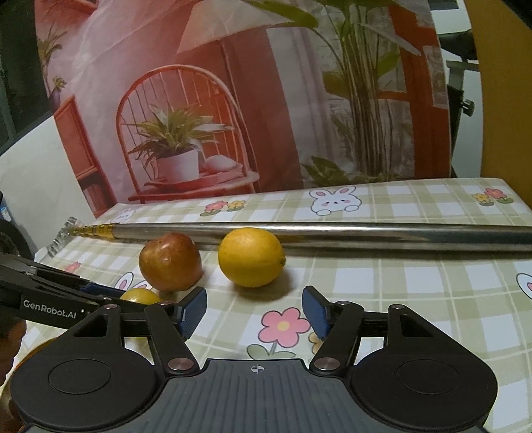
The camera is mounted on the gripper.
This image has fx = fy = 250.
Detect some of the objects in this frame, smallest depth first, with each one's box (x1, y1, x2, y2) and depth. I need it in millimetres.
1. yellow lemon: [120, 287, 161, 305], 190 mm
2. printed backdrop cloth: [17, 179, 532, 433], 198 mm
3. yellow lemon: [218, 227, 286, 288], 209 mm
4. red apple: [139, 232, 202, 293], 228 mm
5. shiny metal pole: [71, 222, 532, 252], 242 mm

